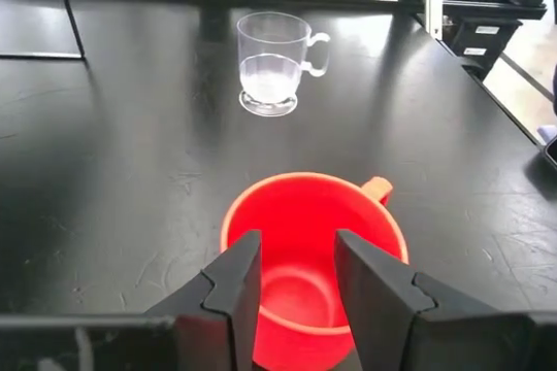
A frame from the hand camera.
Query: Turning the picture 90 degrees anticlockwise into portrait, which half would hold the handle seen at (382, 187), the top or bottom?
Result: top
Query: Suppose the handle gets bumped leftward in the photo. Does that move it toward the centre?
Result: yes
